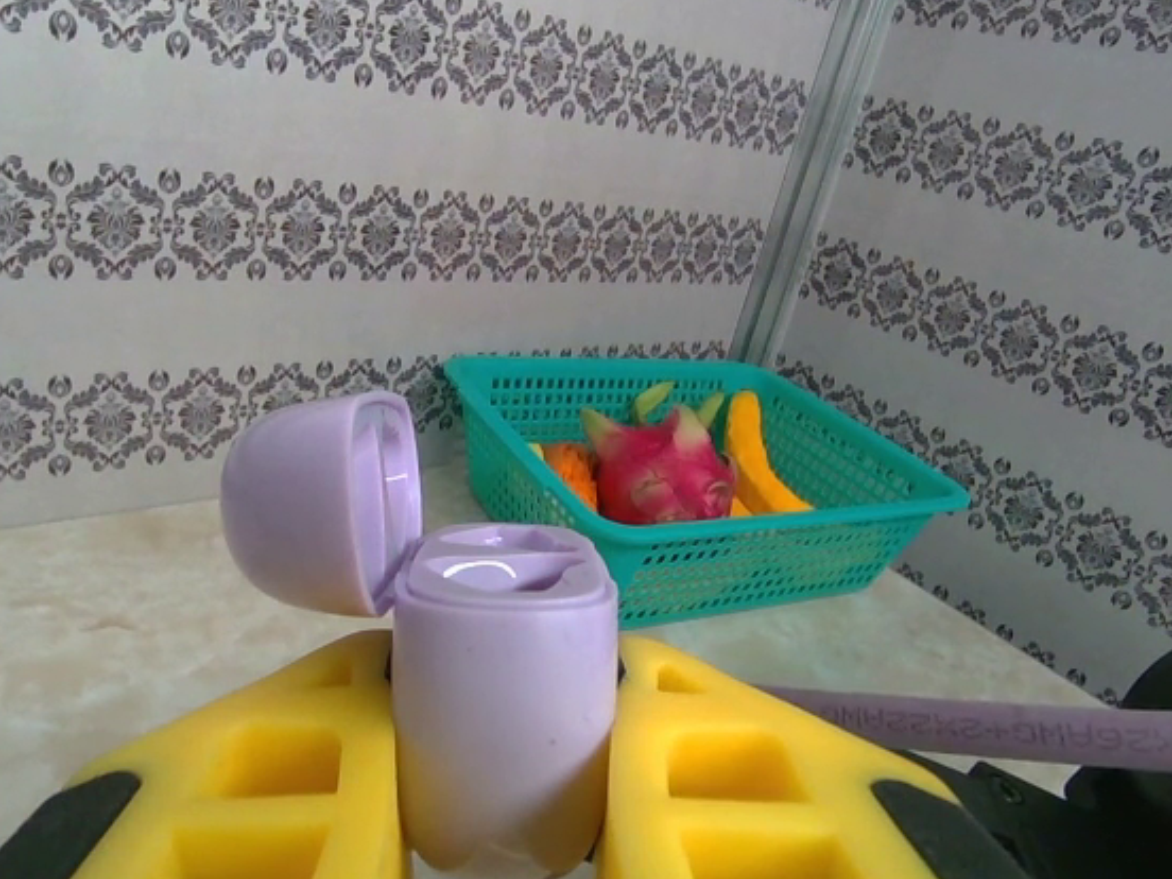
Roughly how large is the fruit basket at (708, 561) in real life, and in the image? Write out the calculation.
True size ≈ 37.1 cm
Edge pixels: (471, 489), (966, 499)
Apparent size = sqrt((966 - 471)^2 + (499 - 489)^2) = 495 px
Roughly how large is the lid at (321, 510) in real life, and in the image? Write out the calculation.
True size ≈ 2.1 cm
Edge pixels: (313, 402), (329, 610)
Apparent size = sqrt((329 - 313)^2 + (610 - 402)^2) = 209 px
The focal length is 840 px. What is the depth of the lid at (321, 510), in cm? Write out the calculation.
Distance from the camera = focal length * true size / apparent size = 840 * 2.1 / 209 = 8.4 cm
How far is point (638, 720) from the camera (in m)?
0.07
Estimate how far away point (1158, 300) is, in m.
0.62
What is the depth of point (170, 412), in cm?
56.8
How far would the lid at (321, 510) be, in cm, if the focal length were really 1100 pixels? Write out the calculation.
Distance from the camera = focal length * true size / apparent size = 1100 * 2.1 / 209 = 11.1 cm
